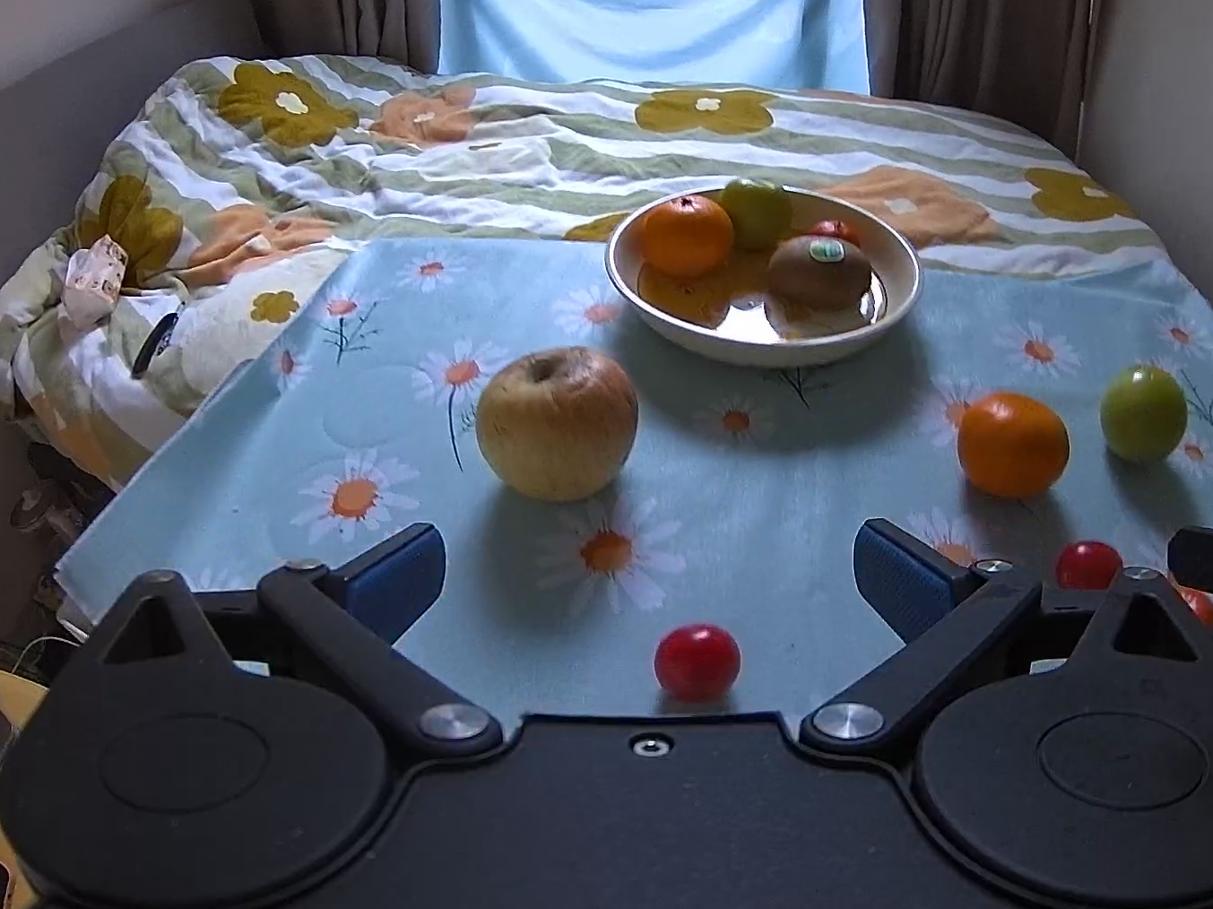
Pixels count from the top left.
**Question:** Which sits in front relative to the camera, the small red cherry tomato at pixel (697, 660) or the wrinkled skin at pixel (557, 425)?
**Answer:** The small red cherry tomato

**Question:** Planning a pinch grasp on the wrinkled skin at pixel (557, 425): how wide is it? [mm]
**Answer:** 71 millimeters

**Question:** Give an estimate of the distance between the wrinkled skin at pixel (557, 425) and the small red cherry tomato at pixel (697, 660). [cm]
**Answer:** 10.9 centimeters

